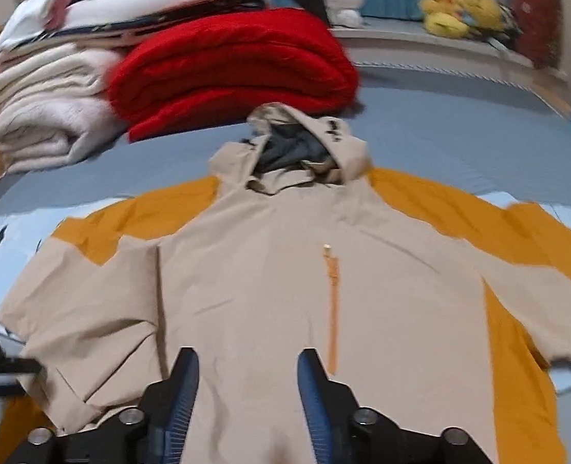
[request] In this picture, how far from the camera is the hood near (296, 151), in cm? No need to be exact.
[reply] The depth is 48 centimeters.
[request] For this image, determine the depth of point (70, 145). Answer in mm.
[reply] I'd estimate 688 millimeters.
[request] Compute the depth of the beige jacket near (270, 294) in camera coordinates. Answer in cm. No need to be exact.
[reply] About 32 centimeters.
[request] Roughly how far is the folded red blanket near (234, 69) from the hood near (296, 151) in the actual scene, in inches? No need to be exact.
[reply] Best guess: 11 inches.
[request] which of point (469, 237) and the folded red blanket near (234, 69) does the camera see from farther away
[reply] That's the folded red blanket near (234, 69).
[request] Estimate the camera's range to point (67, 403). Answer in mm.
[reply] 224 millimeters, roughly.
